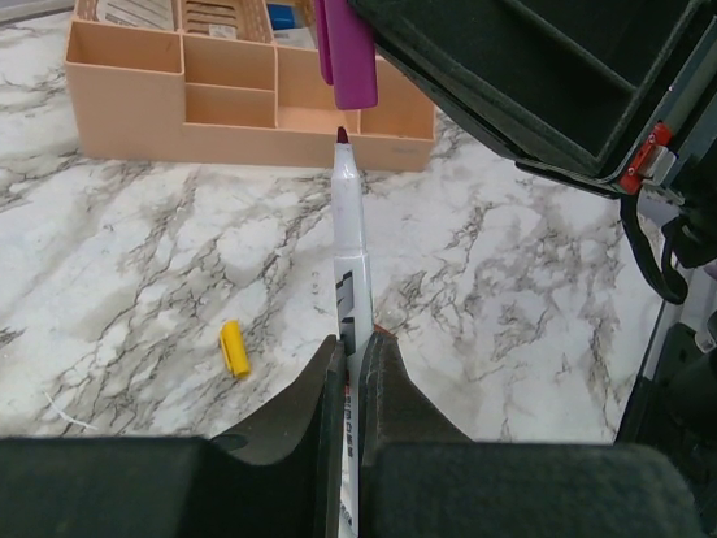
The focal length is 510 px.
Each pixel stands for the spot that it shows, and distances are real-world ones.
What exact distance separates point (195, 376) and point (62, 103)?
312 mm

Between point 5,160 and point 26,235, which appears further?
point 5,160

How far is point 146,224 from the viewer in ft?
1.379

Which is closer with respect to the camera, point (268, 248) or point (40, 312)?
point (40, 312)

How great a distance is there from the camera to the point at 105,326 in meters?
0.355

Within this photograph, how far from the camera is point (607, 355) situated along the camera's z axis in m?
0.447

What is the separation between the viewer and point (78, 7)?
0.441m

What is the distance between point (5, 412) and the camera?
30.5 cm

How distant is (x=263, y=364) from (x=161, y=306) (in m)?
0.086

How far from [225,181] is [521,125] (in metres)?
0.380

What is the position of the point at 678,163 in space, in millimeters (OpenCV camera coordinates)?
(88, -29, 136)

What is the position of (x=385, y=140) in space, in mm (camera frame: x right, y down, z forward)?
(27, -126, 507)

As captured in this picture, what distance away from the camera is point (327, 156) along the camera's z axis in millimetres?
507

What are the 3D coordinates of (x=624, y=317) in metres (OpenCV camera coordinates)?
(0.261, 0.048, 0.484)

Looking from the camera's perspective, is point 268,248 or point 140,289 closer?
point 140,289

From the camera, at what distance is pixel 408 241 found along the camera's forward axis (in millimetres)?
479

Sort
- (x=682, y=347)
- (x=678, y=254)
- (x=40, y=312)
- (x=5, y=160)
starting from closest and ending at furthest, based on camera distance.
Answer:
(x=678, y=254), (x=40, y=312), (x=5, y=160), (x=682, y=347)

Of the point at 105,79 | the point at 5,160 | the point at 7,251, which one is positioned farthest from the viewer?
the point at 5,160

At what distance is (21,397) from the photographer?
1.028 ft

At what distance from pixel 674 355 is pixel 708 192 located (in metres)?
0.338

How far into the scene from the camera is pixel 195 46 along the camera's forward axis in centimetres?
45.3

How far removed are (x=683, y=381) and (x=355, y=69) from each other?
1.343 feet

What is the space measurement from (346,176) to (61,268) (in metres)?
0.321
